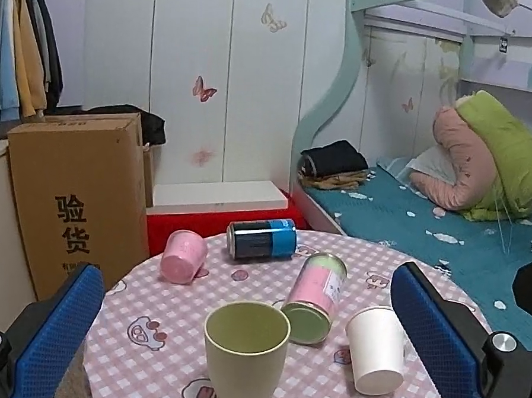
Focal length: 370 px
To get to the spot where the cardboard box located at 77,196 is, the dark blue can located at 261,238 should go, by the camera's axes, 580mm to the left, 15mm up and 513mm forward.
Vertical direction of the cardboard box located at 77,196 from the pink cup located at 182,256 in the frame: up
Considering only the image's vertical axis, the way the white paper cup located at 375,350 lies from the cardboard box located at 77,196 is down.
